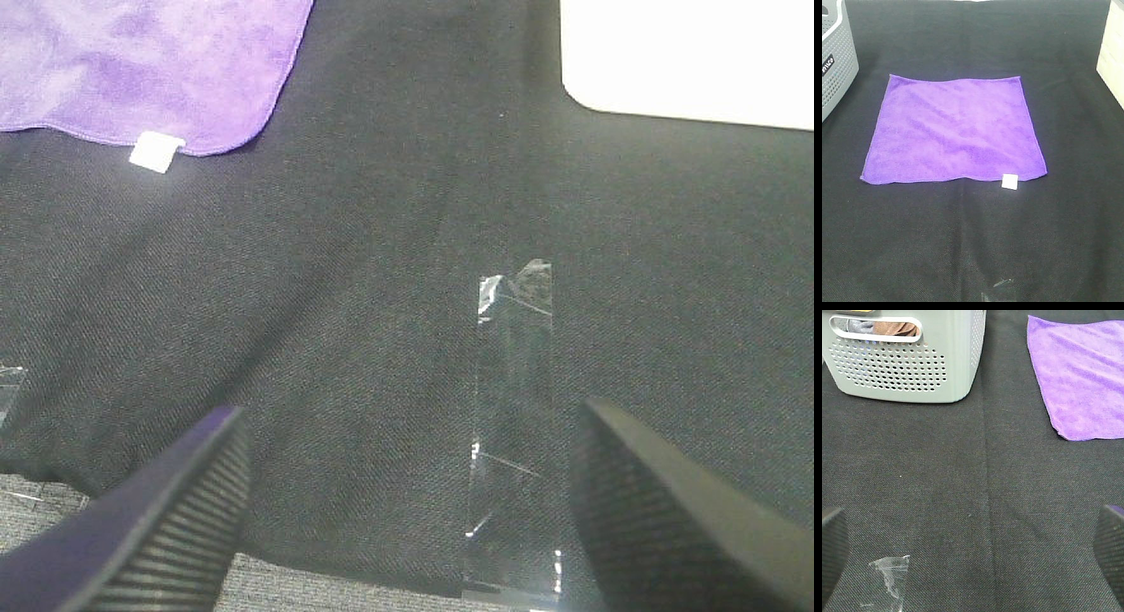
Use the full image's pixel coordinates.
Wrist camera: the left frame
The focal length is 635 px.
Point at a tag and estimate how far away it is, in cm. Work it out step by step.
Pixel: (156, 152)
Endpoints: (134, 144), (172, 157)
Apparent span = √((172 − 134)² + (157 − 144)²) = 40 px
True span ≈ 3.0 cm
Distance from the camera = focal length × true span / apparent span = 635 × 3.0 / 40 = 47.6 cm
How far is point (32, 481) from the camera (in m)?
0.334
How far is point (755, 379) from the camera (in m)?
0.360
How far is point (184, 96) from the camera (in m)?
0.481
